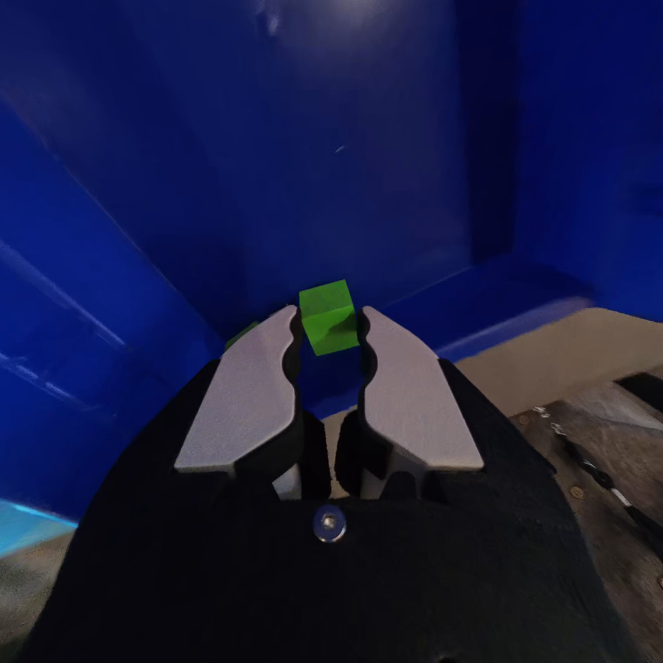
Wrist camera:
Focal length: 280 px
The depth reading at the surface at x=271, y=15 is 9.7 cm.
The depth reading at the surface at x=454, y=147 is 13.1 cm.
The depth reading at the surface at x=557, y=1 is 9.4 cm.
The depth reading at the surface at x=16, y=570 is 168.2 cm.
